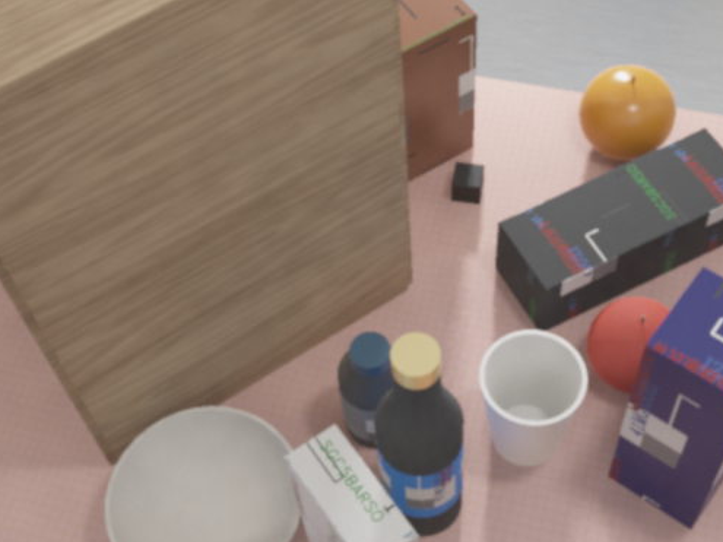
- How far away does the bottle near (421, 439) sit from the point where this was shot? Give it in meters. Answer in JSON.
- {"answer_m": 0.764}
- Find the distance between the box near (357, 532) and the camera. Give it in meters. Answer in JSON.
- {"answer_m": 0.715}
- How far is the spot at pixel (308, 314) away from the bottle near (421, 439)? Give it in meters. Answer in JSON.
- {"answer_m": 0.209}
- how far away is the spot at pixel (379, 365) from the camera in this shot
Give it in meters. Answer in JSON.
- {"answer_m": 0.844}
